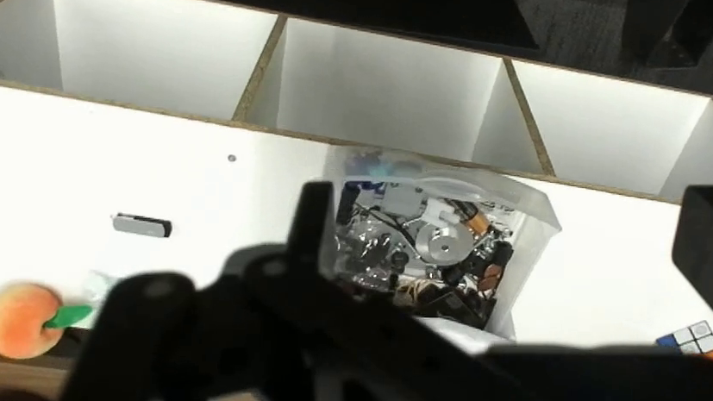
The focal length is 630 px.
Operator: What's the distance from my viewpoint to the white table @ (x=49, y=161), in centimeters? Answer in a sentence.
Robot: From the viewpoint of this photo, the white table @ (x=49, y=161) is 60.5 centimeters away.
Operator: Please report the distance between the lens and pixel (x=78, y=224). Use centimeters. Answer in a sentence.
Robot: Measured from the camera, pixel (x=78, y=224) is 64.8 centimeters away.
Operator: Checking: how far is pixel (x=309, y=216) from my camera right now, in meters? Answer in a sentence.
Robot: The distance from the camera to pixel (x=309, y=216) is 0.136 meters.
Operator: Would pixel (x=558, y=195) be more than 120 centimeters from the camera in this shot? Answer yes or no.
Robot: no
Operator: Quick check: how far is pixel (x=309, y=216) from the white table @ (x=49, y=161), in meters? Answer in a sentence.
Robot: distance from pixel (x=309, y=216) to the white table @ (x=49, y=161) is roughly 0.546 meters
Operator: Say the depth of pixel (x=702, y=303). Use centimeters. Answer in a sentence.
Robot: The range from the camera to pixel (x=702, y=303) is 66.4 centimeters.
